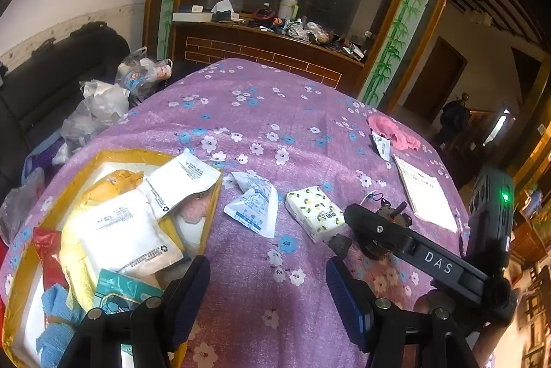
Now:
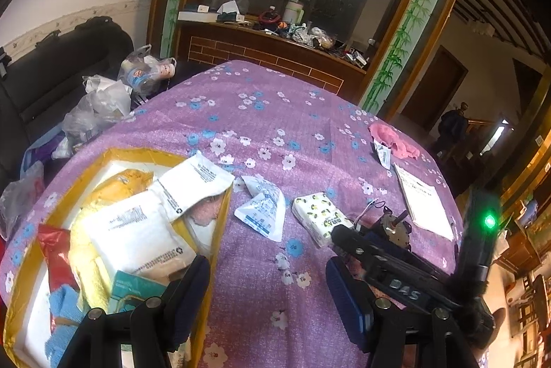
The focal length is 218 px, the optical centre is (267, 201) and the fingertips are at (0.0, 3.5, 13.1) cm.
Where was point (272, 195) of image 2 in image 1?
[263, 190]
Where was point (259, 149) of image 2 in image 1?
[250, 144]
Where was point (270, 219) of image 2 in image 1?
[261, 214]
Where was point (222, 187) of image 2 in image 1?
[209, 183]
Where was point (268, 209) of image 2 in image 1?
[258, 205]
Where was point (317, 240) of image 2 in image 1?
[311, 235]
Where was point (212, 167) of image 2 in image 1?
[199, 164]
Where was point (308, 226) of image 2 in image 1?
[302, 221]
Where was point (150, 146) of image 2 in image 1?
[142, 147]
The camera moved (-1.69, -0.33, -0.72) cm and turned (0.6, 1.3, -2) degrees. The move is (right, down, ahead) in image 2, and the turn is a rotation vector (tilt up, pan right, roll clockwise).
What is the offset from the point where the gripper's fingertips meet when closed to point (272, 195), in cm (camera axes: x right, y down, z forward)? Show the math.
Match in image 1: (263, 190)
Lens distortion: small
Without the rotation = (263, 190) rotated by (-0.6, -1.3, 2) degrees = (258, 192)
Parallax in x = 258 - 272 = -14 px
Pixels from centre = 258 - 267 = -9 px
Depth = (focal length × move right - pixels from centre × move ahead) / parallax = (218 × (-1.69) - (-9) × (-0.72)) / (-14) = (-368.42 - 6.48) / (-14) = -374.9 / (-14) = 26.8 cm
Right of the camera = (x - centre x) × depth / focal length = (272 - 267) × 26.8 / 218 = 0.6 cm
Down from the camera = (y - centre y) × depth / focal length = (195 - 201) × 26.8 / 218 = -0.7 cm
Offset = (right, down, depth) - fingertips = (0.6, -0.7, 26.8) - (0.0, 3.5, 13.1) = (0.6, -4.2, 13.7) cm
Between the fingers? no
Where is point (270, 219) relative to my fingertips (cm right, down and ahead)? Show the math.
Match in image 1: (261, 214)
Lens distortion: small
Without the rotation = (261, 214) rotated by (-0.6, -1.3, 2) degrees = (256, 216)
Parallax in x = 256 - 270 = -14 px
Pixels from centre = 256 - 267 = -11 px
Depth = (focal length × move right - pixels from centre × move ahead) / parallax = (218 × (-1.69) - (-11) × (-0.72)) / (-14) = (-368.42 - 7.92) / (-14) = -376.34 / (-14) = 26.9 cm
Right of the camera = (x - centre x) × depth / focal length = (270 - 267) × 26.9 / 218 = 0.4 cm
Down from the camera = (y - centre y) × depth / focal length = (219 - 201) × 26.9 / 218 = 2.2 cm
Offset = (right, down, depth) - fingertips = (0.4, 2.2, 26.9) - (0.0, 3.5, 13.1) = (0.4, -1.3, 13.8) cm
Between the fingers? no
